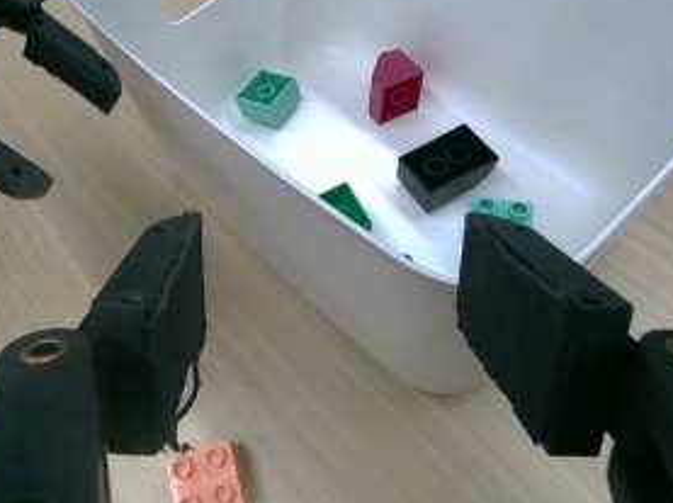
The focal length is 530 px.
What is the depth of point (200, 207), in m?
0.35
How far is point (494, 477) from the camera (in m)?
0.24
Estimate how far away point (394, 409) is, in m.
0.26
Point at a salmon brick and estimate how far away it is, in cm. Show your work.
Pixel: (207, 477)
Endpoints: (171, 483), (238, 471)
Span in the image = sqrt((238 - 171)^2 + (483 - 471)^2) = 68 px
Actual span: about 3.2 cm
Depth = focal length * actual span / span in the image = 530 * 3.2 / 68 = 24.9 cm
